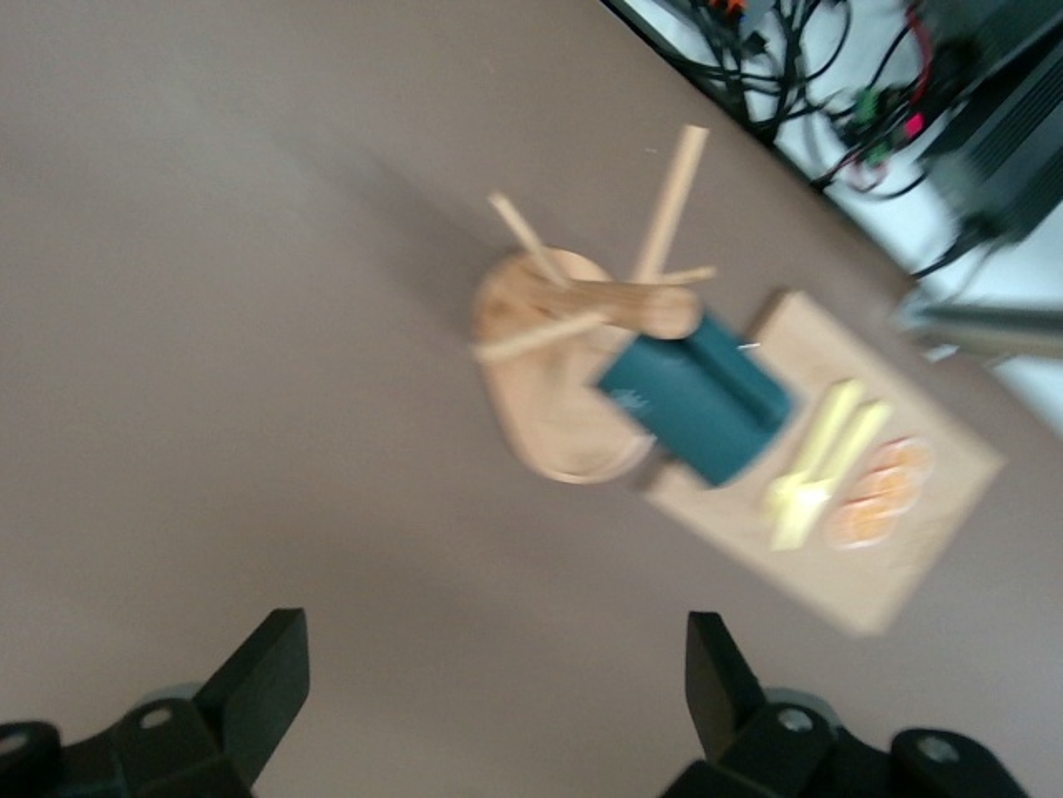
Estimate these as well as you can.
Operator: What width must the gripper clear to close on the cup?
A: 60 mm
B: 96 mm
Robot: A
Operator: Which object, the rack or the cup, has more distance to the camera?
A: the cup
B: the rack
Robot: B
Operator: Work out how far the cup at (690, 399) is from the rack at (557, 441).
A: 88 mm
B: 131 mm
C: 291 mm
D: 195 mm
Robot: C
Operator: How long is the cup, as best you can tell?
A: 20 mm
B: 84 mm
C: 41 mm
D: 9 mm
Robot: B
